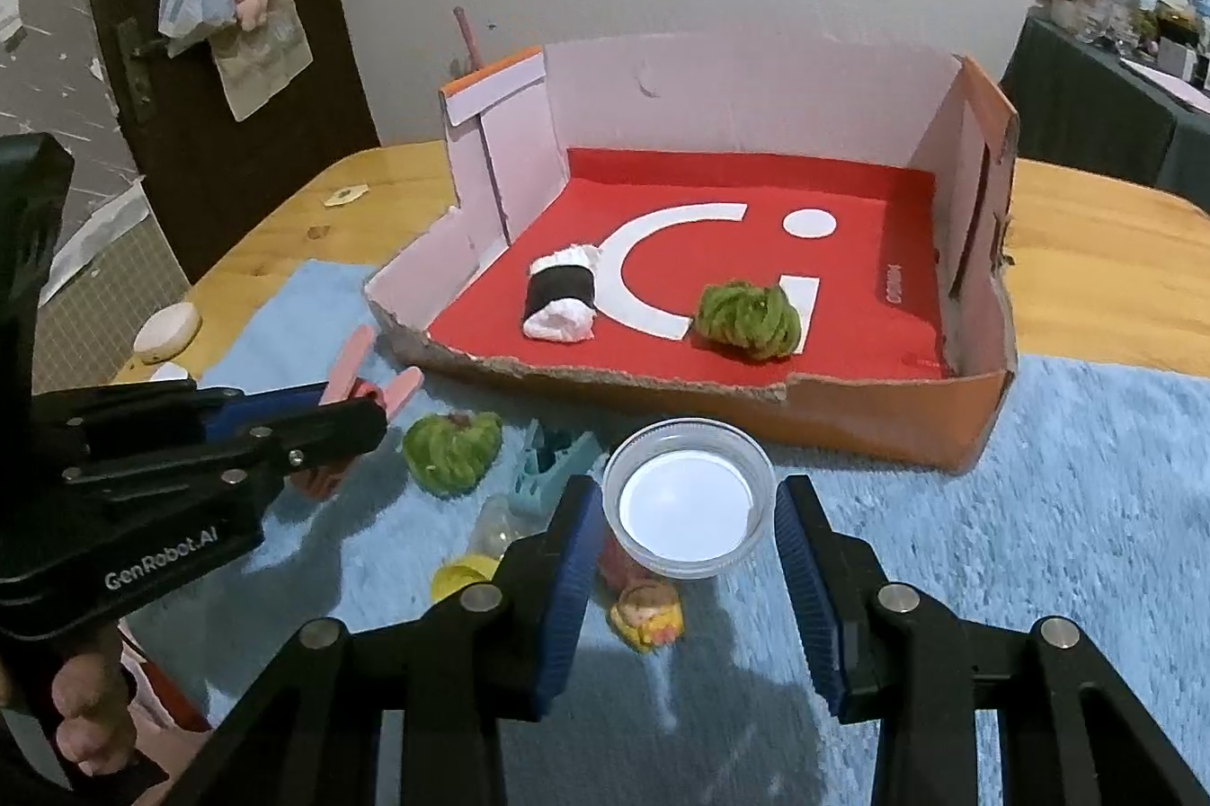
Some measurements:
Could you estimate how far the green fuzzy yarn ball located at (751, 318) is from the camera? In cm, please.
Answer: 22.8 centimetres.
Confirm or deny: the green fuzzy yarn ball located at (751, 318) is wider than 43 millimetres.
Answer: No.
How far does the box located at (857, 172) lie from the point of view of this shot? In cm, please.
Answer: 32.5 centimetres.
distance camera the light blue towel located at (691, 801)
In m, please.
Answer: 0.120 metres.
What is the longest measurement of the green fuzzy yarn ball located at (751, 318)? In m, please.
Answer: 0.045 metres.
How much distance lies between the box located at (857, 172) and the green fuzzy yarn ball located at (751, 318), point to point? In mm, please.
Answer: 160 millimetres.
